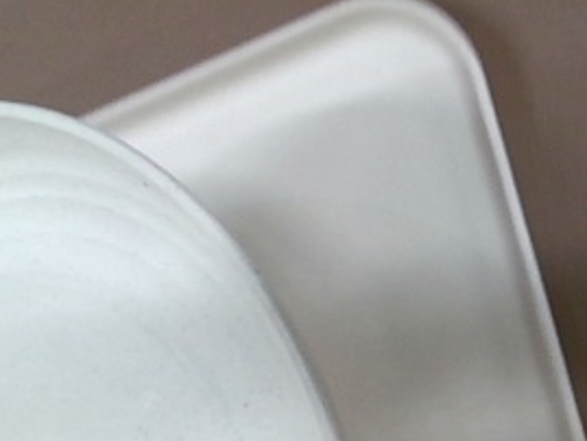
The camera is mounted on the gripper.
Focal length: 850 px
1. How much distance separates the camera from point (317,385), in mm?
163 millimeters.
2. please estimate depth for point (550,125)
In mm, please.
226 millimeters.
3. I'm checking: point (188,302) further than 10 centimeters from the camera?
Yep.
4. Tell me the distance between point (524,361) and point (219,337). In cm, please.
9 centimeters.
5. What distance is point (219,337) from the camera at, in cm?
18 centimeters.
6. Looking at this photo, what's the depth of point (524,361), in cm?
23 centimeters.
